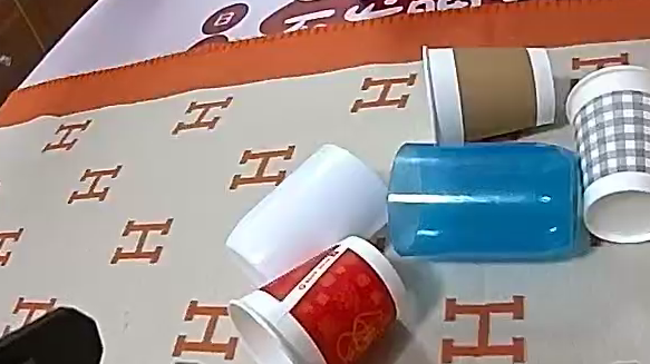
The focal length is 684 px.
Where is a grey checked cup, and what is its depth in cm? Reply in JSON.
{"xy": [623, 154], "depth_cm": 35.8}
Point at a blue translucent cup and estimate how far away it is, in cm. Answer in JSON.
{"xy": [484, 201], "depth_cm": 37.2}
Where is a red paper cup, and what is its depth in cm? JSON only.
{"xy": [326, 321], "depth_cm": 33.3}
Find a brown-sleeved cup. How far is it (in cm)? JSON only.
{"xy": [490, 95], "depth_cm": 44.0}
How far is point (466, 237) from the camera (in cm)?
38.2
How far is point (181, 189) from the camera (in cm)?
52.7
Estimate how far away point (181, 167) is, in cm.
54.9
